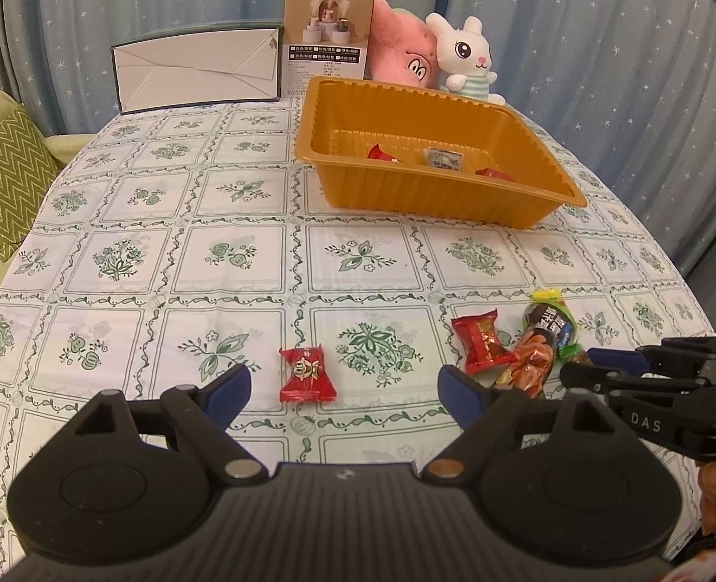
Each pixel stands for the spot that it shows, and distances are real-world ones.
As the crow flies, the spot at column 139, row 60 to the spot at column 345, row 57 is 0.320 meters.
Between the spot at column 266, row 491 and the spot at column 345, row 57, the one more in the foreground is the spot at column 266, row 491.
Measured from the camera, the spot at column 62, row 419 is 0.142 meters away.
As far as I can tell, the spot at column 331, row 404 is 0.186 meters from the camera.
